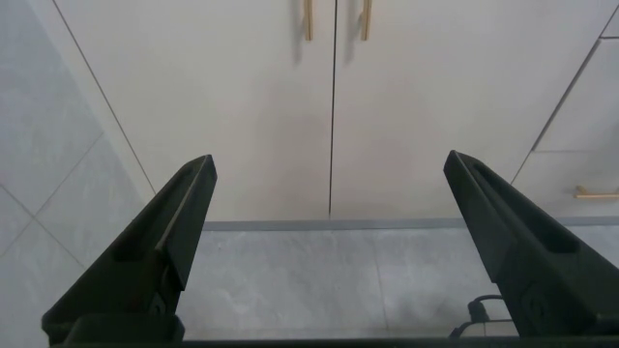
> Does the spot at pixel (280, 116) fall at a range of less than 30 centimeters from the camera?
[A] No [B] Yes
A
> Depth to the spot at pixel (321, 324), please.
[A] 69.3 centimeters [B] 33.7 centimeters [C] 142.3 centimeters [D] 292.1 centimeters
A
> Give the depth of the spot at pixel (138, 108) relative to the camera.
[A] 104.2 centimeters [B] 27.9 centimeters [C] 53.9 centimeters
C
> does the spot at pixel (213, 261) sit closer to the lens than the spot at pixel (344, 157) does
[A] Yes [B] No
B
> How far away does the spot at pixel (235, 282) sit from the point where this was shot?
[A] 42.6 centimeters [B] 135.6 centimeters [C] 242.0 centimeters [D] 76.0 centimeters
D
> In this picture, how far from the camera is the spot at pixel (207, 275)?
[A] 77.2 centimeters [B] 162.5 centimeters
A
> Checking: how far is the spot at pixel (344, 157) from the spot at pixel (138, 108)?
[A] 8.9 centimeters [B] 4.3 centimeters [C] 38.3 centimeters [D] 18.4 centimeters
C
